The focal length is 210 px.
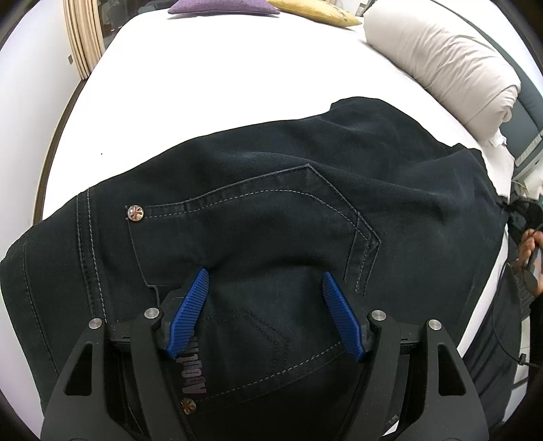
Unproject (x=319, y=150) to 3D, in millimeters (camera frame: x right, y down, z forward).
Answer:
(44, -59, 165)

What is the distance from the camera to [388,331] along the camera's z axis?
6.2 centimetres

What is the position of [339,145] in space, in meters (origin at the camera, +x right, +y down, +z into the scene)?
(0.064, -0.066, 0.168)

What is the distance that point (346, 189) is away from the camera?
0.147 meters

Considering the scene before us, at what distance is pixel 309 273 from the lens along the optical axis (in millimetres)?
131

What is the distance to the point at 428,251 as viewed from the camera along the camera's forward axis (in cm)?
14.8

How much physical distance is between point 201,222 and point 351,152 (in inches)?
5.36

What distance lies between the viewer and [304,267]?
13.2 centimetres

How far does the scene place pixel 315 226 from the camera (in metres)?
0.135

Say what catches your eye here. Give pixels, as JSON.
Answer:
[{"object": "rolled pale duvet", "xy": [441, 64]}, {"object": "small metal rivet", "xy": [135, 213]}, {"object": "purple cushion", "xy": [221, 6]}, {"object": "yellow cushion", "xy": [312, 12]}, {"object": "white bed", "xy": [210, 88]}]

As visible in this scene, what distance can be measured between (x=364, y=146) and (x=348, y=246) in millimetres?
99

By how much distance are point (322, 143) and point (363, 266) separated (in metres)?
0.105

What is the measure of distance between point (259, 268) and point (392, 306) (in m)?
0.107

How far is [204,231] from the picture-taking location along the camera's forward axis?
0.423 feet

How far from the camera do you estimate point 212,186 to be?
135 millimetres
